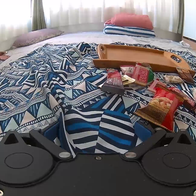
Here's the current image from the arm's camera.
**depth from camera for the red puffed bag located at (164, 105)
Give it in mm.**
It's roughly 141mm from the lens.

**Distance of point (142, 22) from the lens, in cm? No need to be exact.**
Roughly 109cm.

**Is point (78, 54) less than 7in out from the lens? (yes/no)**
no

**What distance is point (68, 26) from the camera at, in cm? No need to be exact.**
144cm from the camera.

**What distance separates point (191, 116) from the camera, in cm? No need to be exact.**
It's 16cm away.

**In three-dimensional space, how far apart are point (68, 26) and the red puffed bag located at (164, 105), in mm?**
approx 1793mm

